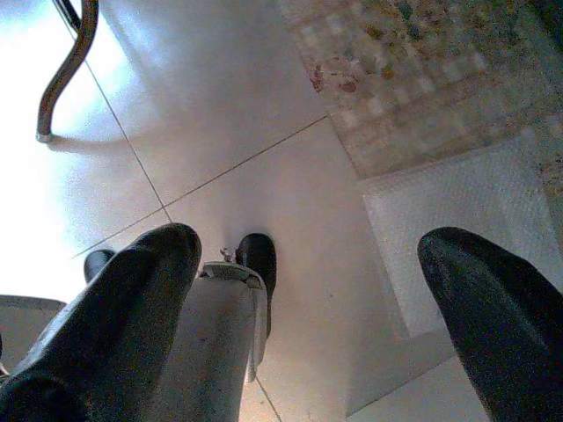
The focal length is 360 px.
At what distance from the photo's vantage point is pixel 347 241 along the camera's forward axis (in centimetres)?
63.6

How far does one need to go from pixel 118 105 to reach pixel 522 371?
689mm

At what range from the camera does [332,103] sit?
64.3cm

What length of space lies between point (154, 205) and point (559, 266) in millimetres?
734

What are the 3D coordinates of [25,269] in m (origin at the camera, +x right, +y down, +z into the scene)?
(-0.456, 0.112, 0.629)

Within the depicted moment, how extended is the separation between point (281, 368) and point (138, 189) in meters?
0.411

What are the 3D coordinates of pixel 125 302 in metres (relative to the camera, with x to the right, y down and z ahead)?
(-0.028, 0.017, 0.064)

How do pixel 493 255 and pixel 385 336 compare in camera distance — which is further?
pixel 385 336

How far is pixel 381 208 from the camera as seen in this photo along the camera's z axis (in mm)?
636

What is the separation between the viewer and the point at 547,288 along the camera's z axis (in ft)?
0.224

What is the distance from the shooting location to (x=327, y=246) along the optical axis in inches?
25.01

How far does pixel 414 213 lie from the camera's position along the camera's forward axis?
25.01 inches

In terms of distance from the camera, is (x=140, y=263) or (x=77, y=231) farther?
(x=77, y=231)

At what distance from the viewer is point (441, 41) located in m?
0.645

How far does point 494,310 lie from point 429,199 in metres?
0.608

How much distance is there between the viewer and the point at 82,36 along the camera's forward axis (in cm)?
48.0

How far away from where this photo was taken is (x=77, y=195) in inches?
24.73

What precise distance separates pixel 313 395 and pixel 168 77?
627 millimetres

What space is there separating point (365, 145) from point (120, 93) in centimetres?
44.9

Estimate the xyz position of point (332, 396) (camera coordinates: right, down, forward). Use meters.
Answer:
(0.094, 0.343, 0.635)

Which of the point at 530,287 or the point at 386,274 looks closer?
the point at 530,287
